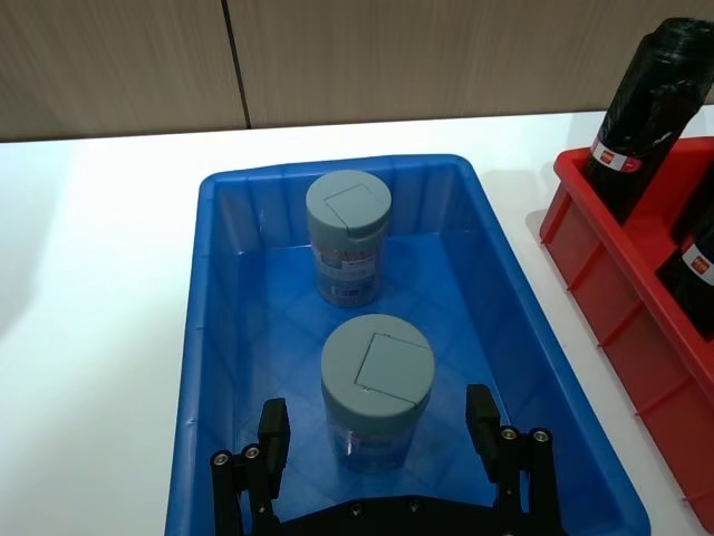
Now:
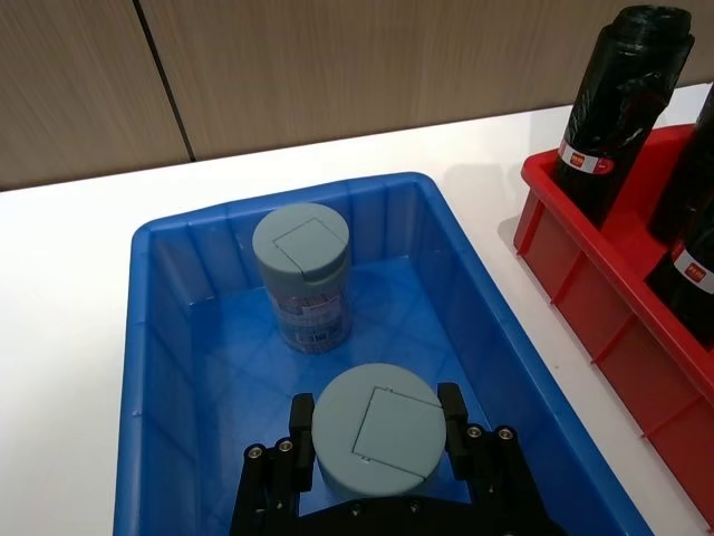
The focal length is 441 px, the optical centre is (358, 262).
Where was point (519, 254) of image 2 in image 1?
[543, 243]
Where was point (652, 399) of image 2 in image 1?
[648, 381]
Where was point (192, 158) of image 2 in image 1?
[248, 125]
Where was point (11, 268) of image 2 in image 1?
[86, 206]
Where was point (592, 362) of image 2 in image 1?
[599, 345]
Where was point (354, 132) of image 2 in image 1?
[400, 116]
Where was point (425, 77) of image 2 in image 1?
[474, 70]
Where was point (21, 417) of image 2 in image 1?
[91, 330]
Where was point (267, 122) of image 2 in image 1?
[321, 98]
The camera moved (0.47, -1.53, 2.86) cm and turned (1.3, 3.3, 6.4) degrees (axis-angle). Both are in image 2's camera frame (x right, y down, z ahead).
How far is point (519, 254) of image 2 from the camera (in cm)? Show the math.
Match in image 1: (543, 243)
Lens distortion: small
Without the rotation = (543, 243) rotated by (-1.3, -3.3, -6.4) degrees = (511, 235)
Disparity in y = 235 − 254 = -19 px
Pixels from centre = 235 − 262 = -27 px
Depth = (focal length × move down − pixels from centre × move ahead) / disparity = (441 × (-1.53) − (-27) × 2.86) / (-19) = (-674.73 − (-77.22)) / (-19) = -597.51 / (-19) = 31.4 cm
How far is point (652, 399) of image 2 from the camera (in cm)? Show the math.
Match in image 1: (648, 381)
Lens distortion: small
Without the rotation = (648, 381) rotated by (-1.3, -3.3, -6.4) degrees = (626, 357)
Disparity in y = 357 − 399 = -42 px
Pixels from centre = 357 − 262 = 95 px
Depth = (focal length × move down − pixels from centre × move ahead) / disparity = (441 × (-1.53) − 95 × 2.86) / (-42) = (-674.73 − 271.7) / (-42) = -946.43 / (-42) = 22.5 cm
